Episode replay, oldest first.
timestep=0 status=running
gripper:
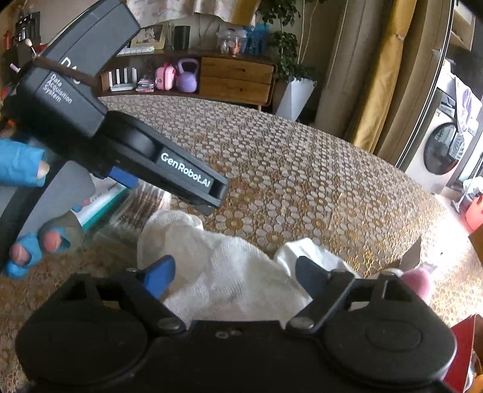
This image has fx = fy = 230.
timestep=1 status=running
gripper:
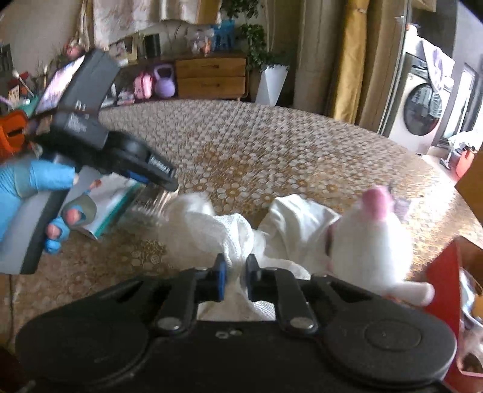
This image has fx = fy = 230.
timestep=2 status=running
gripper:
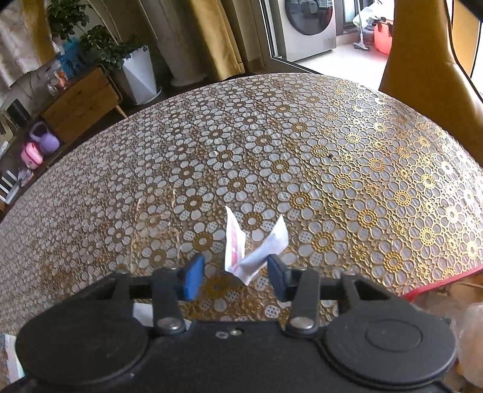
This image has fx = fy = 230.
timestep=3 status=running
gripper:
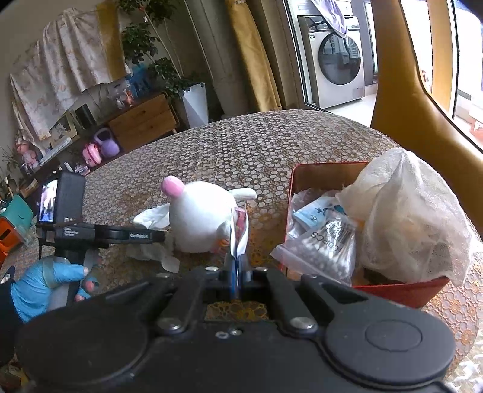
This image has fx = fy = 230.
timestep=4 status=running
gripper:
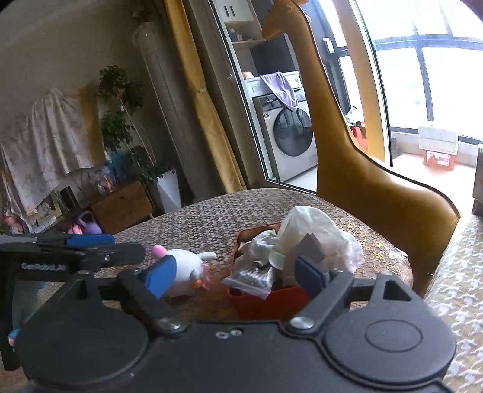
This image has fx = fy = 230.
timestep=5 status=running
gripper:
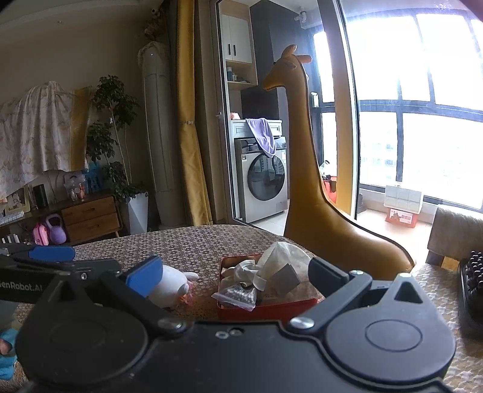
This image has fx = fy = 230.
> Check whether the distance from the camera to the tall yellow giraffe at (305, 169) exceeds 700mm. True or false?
True
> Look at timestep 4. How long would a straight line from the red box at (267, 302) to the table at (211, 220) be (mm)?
394mm
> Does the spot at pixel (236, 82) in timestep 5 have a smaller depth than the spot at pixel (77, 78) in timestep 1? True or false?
False
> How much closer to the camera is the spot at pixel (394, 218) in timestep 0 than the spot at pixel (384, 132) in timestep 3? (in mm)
299mm
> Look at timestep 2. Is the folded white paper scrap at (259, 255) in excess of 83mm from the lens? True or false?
True
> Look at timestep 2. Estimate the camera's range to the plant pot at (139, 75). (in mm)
1155mm
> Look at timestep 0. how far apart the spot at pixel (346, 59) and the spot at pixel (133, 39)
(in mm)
1622mm
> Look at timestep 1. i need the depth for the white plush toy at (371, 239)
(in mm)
159mm
